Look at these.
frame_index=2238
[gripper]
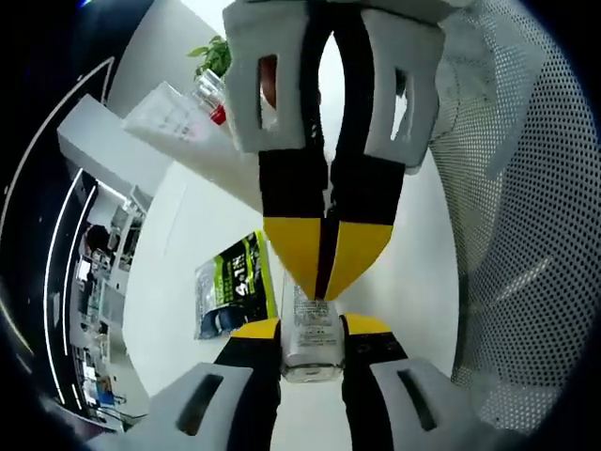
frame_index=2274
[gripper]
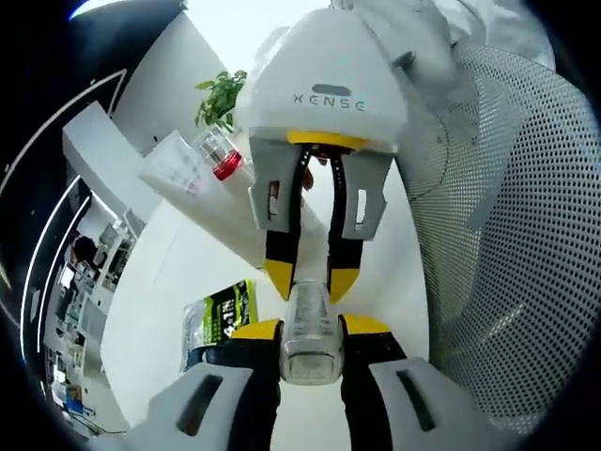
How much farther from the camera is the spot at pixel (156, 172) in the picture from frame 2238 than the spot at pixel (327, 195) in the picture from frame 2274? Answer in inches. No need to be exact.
73

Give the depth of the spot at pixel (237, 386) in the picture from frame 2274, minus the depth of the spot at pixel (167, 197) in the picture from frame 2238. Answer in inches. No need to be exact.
-23

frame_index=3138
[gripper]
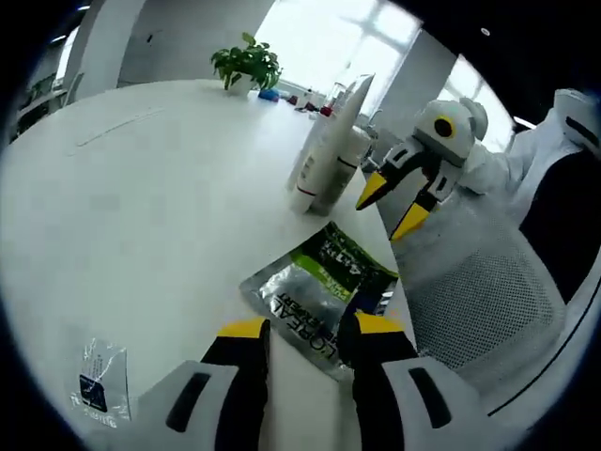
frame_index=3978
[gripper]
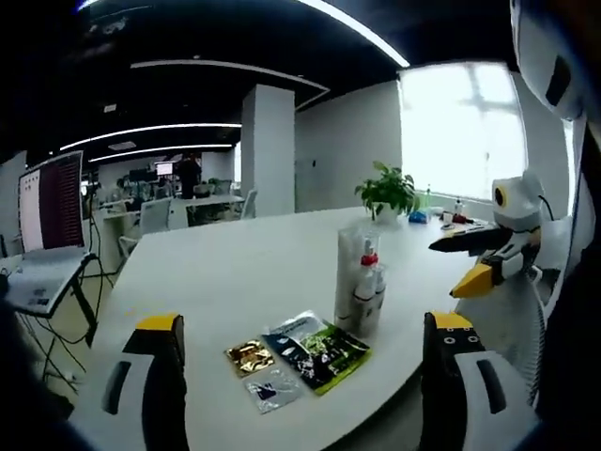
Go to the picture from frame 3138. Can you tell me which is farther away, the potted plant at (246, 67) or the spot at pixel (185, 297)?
potted plant at (246, 67)

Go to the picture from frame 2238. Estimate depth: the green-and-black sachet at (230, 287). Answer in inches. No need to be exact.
9

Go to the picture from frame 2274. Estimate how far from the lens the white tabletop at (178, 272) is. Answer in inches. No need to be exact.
14

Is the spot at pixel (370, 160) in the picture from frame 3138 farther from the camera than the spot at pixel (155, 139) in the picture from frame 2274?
no

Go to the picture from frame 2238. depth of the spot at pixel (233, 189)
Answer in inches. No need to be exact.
6

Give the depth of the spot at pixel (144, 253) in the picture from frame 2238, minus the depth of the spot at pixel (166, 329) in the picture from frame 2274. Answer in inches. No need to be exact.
13

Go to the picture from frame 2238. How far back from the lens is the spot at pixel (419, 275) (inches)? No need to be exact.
5

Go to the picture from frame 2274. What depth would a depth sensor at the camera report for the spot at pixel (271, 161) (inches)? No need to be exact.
4

